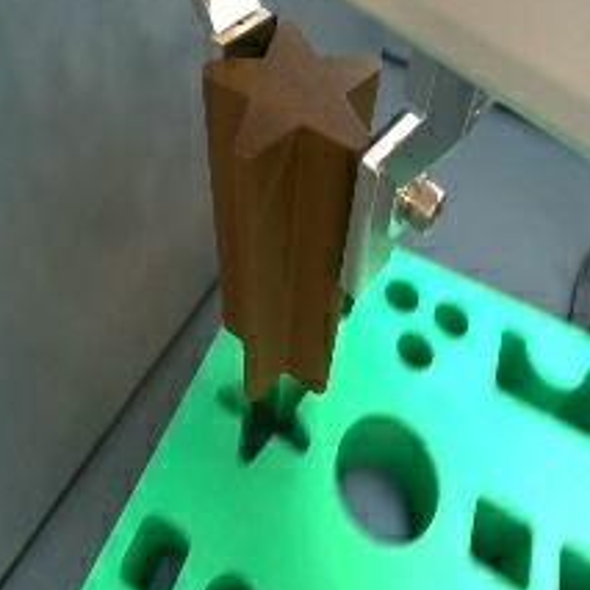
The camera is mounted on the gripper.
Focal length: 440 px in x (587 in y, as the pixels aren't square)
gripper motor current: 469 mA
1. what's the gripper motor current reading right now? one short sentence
the gripper motor current is 469 mA.
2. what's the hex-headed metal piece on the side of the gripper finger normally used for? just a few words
fastening parts together
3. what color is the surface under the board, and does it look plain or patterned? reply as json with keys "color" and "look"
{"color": "grey", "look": "plain"}
4. What's the camera's distance to the surface at (494, 419) in inches?
~9.6 inches
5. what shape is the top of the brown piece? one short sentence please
its top is a five-pointed star.
6. the depth at the green block at (477, 463) in inches?
~9.1 inches
7. Is the surface at (502, 342) set back farther from the camera than the surface at (333, 73)?
Yes
